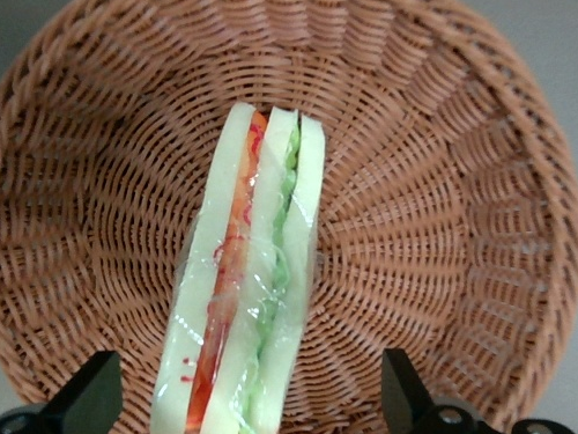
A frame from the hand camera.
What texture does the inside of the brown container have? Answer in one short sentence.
It has a woven wicker texture with strands radiating out from the centre.
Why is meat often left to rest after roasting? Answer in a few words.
So it keeps its juices
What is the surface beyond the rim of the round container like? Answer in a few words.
A plain grey surface
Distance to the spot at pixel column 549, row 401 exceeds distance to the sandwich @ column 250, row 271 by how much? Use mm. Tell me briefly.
99 millimeters farther.
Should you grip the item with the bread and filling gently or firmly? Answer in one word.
Gently
